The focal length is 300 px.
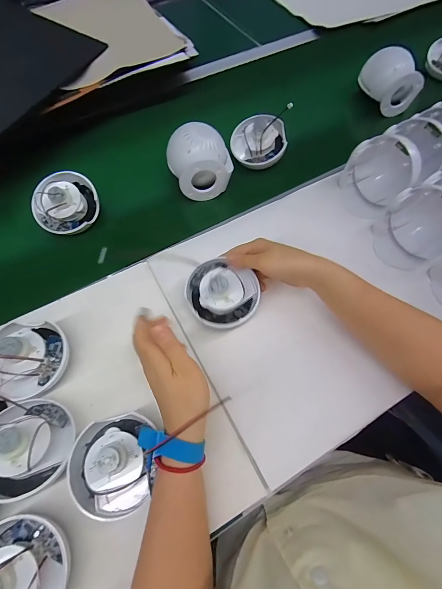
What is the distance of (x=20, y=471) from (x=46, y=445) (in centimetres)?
3.2

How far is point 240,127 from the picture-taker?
576mm

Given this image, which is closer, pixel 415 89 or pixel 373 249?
pixel 373 249

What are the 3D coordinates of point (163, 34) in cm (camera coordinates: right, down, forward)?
(-13.1, -59.0, 67.2)

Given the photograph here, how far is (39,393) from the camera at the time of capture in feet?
1.24

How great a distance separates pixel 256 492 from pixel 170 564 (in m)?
0.12

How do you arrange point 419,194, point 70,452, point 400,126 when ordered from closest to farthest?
point 70,452
point 419,194
point 400,126

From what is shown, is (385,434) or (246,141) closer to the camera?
(246,141)

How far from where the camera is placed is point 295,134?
0.75 m

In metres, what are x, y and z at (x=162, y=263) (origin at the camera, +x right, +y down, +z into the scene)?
(-0.097, -0.051, 0.489)

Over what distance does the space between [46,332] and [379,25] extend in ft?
3.65

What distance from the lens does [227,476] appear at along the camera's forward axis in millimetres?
369

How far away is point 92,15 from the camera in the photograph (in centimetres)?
69.1

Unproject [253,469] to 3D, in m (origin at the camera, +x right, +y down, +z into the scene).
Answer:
(0.041, 0.222, 0.374)

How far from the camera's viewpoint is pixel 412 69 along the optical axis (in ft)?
1.94

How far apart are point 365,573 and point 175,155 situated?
564mm

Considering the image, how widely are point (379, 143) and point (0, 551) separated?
28.50 inches

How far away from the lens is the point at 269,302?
468mm

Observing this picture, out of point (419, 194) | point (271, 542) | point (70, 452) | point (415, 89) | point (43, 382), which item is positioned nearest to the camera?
point (271, 542)

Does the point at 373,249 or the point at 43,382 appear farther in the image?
the point at 373,249

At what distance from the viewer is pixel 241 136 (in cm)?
57.3

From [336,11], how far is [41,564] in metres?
1.73

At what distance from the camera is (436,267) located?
0.48 metres
